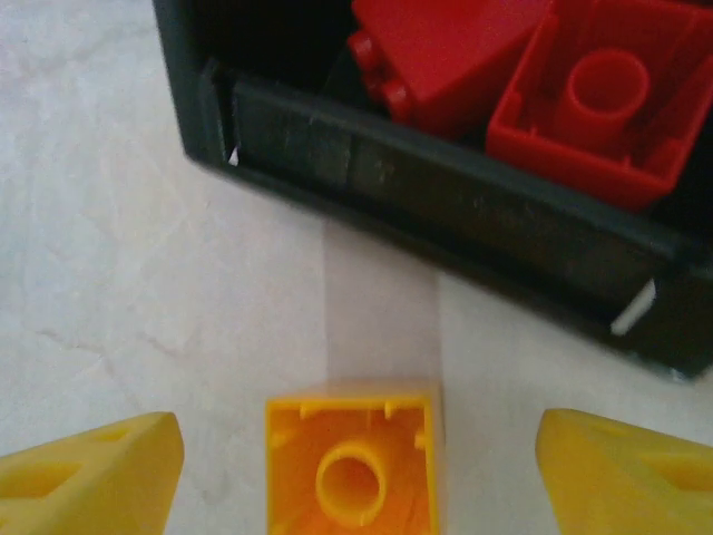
Q: Pick the nearer of pixel (428, 406) and pixel (49, 311).
A: Pixel (428, 406).
Q: Let me know how far beyond pixel (565, 332) pixel (68, 430) sits along the viewing direction.
A: 3.0 centimeters.
Q: Checking: how far is pixel (270, 291) from my camera right now?
A: 13.3 centimeters.
